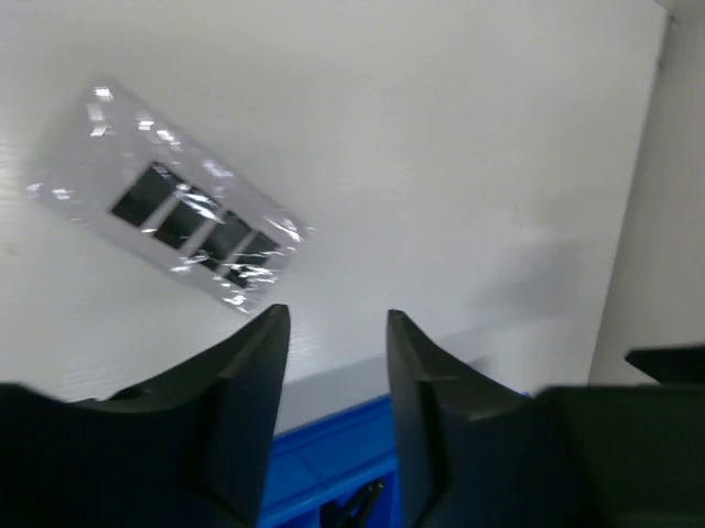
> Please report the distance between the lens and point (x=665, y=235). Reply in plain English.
Maybe 692 millimeters.
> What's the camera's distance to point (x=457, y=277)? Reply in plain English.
Its depth is about 480 millimeters.
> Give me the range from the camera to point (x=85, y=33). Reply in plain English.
Its depth is about 239 millimeters.
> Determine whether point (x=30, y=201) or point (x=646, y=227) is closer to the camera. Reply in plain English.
That's point (x=30, y=201).
